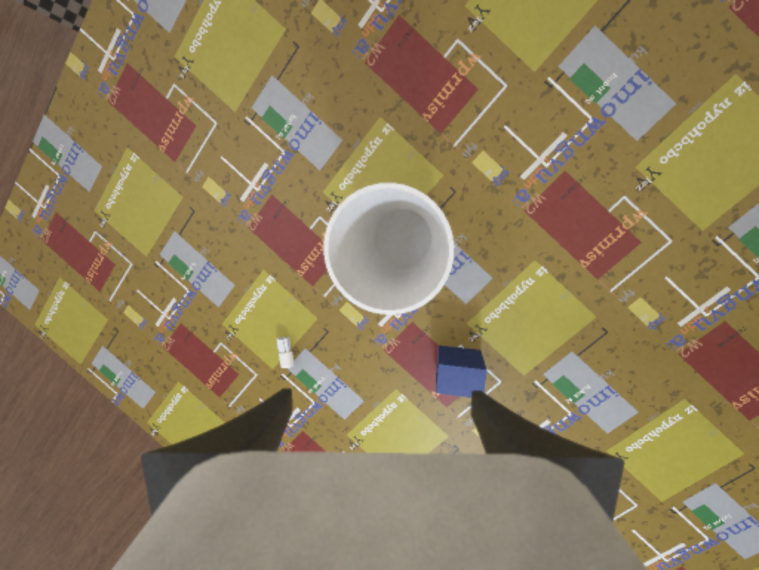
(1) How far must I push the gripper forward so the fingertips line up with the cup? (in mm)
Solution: 177
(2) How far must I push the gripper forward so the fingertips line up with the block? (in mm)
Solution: 129
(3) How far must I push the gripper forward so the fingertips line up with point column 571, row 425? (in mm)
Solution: 153
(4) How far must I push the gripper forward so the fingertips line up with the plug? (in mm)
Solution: 189
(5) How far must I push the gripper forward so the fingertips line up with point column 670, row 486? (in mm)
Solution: 138
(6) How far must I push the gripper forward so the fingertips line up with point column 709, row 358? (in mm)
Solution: 136
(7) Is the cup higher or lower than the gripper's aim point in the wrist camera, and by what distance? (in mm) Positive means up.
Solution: 50
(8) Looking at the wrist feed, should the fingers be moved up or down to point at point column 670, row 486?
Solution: down
